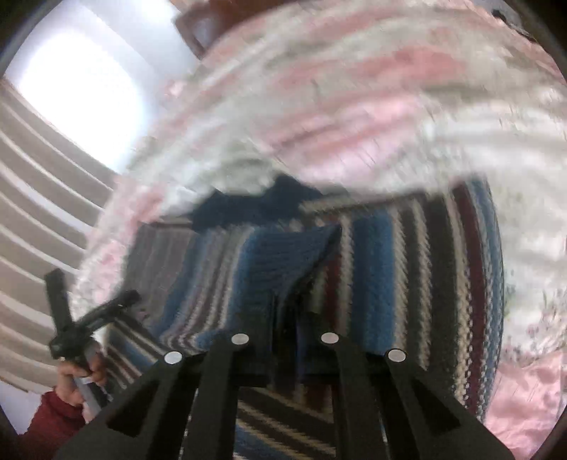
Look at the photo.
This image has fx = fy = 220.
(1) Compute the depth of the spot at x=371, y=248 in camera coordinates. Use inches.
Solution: 5.9 inches
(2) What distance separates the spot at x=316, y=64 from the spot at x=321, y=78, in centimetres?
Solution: 8.8 centimetres
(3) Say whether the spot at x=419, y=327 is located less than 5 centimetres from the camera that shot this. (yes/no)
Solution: No
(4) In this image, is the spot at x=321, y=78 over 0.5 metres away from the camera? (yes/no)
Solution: No
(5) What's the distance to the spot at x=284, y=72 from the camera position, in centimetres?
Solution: 40.1 centimetres
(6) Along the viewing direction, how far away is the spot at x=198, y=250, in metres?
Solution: 0.257 metres
